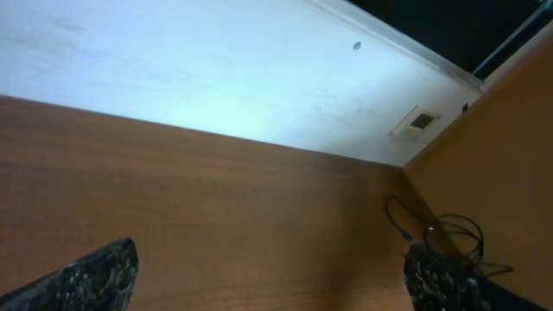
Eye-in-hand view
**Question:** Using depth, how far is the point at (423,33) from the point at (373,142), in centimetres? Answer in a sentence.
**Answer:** Measured point to point, the point at (423,33) and the point at (373,142) are 35.1 centimetres apart.

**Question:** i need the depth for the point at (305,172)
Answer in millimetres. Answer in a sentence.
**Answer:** The point at (305,172) is at a depth of 785 millimetres.

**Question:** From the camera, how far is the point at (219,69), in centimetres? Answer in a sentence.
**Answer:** The camera is separated from the point at (219,69) by 57.9 centimetres.

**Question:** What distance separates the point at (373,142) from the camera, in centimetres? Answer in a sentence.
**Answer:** From where the picture was taken, the point at (373,142) is about 93.7 centimetres away.

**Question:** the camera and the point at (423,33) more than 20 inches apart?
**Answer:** Yes

